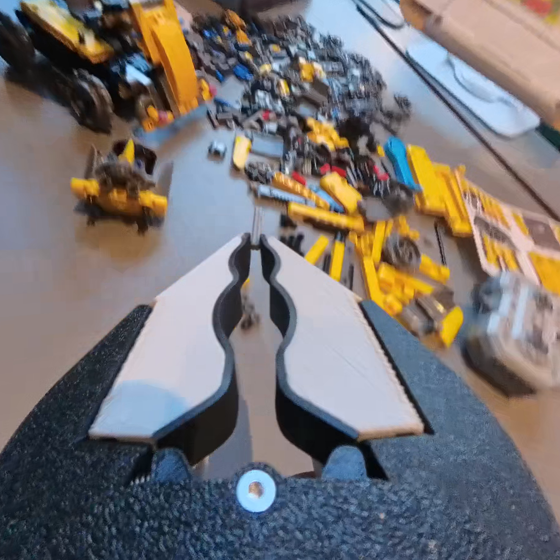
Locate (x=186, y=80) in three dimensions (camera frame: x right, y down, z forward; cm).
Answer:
(-7.4, -15.8, 26.0)

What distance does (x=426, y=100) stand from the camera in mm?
500

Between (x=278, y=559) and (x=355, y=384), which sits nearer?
(x=278, y=559)

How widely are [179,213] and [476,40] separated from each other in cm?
46.8

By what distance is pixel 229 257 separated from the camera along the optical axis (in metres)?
0.117

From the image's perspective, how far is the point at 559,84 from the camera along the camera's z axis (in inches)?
17.54

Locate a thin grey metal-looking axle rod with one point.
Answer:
(256, 224)

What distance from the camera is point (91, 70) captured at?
0.848 ft

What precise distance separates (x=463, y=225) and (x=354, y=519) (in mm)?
348

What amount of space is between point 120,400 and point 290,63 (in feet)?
1.471

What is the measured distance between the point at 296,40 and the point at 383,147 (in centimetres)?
19.8

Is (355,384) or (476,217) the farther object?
(476,217)

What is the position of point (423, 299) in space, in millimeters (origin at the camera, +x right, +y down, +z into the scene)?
(114, 15, 284)

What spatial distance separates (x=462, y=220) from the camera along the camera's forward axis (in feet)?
1.147

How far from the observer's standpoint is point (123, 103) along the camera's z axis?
0.273m

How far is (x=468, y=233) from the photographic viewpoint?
342 mm

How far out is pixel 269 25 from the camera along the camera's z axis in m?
0.432
